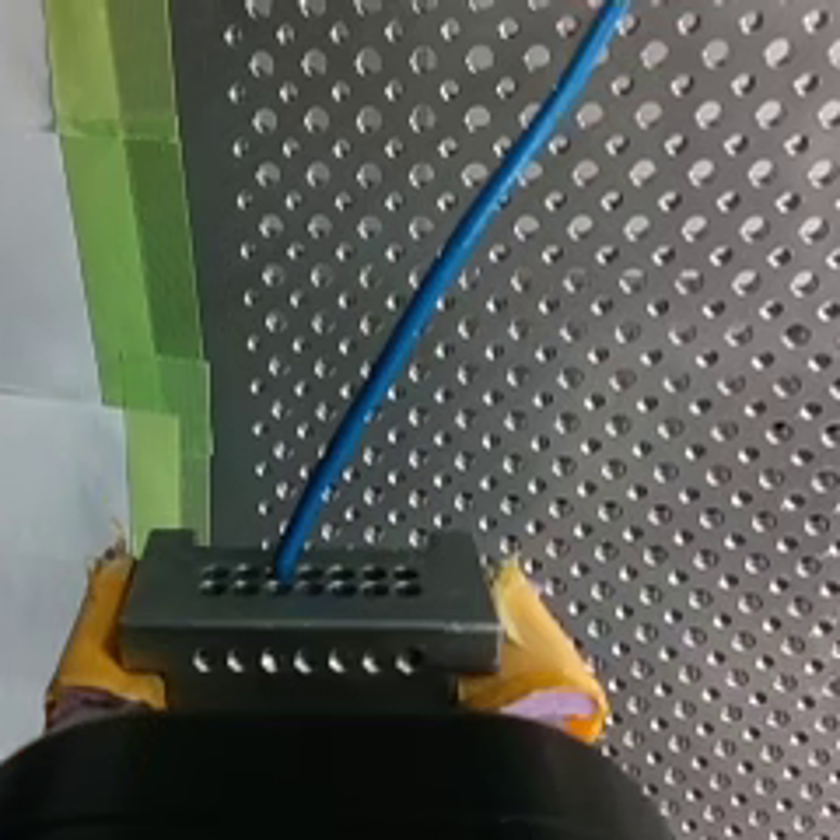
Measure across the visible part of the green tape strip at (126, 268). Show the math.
True span ≈ 4.8 cm
Endpoints: (84, 273), (192, 262)
Span in pixels = √((192 - 84)² + (273 - 262)²) = 109 px
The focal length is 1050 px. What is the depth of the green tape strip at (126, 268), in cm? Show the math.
Distance from the camera = focal length × true span / span in pixels = 1050 × 4.8 / 109 = 46.2 cm
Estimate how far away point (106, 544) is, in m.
0.515
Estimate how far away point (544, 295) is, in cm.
41.0
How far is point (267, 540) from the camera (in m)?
0.491
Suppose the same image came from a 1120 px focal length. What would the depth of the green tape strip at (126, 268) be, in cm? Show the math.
Distance from the camera = focal length × true span / span in pixels = 1120 × 4.8 / 109 = 49.3 cm
